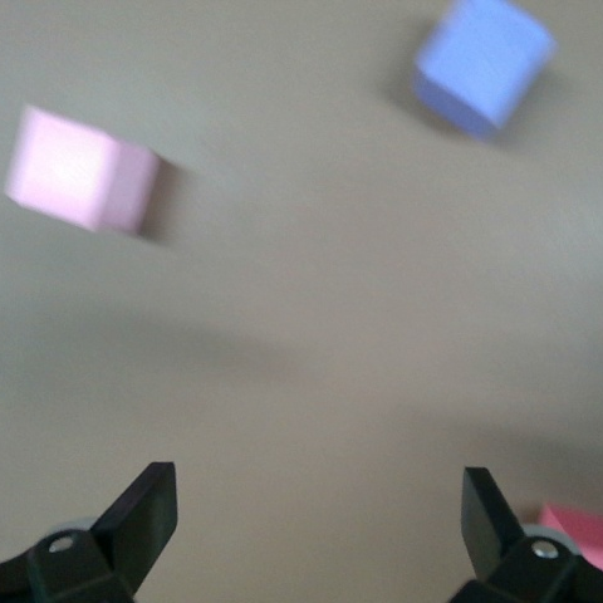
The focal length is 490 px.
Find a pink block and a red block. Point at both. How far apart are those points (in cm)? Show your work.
Pink block: at (81, 171), depth ≈ 32.3 cm
Red block: at (592, 537), depth ≈ 35.7 cm
Offset across the image ≈ 44.4 cm
Depth offset = 35.7 − 32.3 = 3.4 cm
Distance = √(offset across the image² + depth offset²) = √(44.4² + 3.4²) = 44.5 cm
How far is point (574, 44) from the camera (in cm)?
35.0
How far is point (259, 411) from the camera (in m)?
0.40
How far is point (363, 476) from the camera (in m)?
0.40
